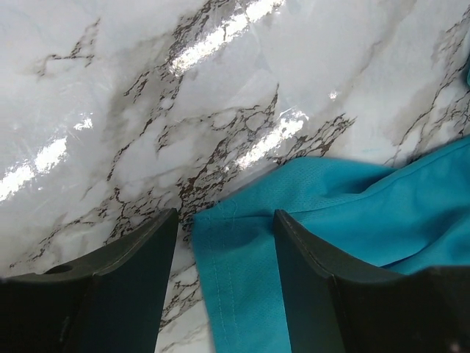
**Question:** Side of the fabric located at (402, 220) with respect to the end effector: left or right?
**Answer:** right

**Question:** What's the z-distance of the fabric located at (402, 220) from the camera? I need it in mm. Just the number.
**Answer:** 204

